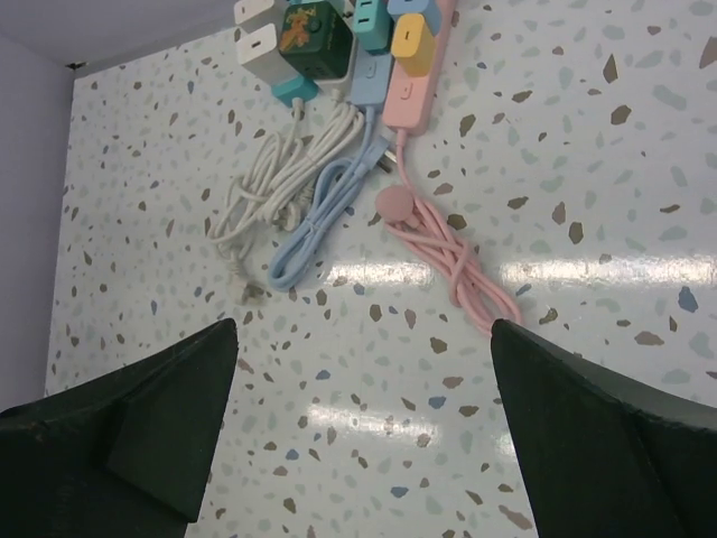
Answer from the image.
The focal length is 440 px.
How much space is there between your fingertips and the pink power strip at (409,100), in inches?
14.5 inches.
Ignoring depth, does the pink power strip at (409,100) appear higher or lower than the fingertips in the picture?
Higher.
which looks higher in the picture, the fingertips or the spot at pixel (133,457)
The fingertips.
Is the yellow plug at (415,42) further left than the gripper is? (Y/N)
N.
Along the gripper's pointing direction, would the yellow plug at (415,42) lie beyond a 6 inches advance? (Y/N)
Y.
